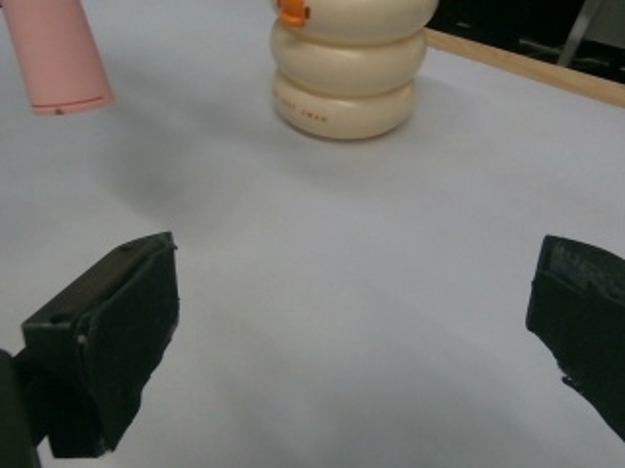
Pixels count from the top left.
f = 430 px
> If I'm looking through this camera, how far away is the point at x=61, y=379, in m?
0.062 m or so.
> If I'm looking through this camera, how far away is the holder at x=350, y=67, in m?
0.247 m or so.
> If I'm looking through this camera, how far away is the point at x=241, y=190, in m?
0.253 m or so.
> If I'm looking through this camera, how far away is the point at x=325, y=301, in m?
0.200 m or so.
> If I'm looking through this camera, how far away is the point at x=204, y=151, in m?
0.278 m or so.
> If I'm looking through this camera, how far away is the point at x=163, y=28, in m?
0.419 m or so.
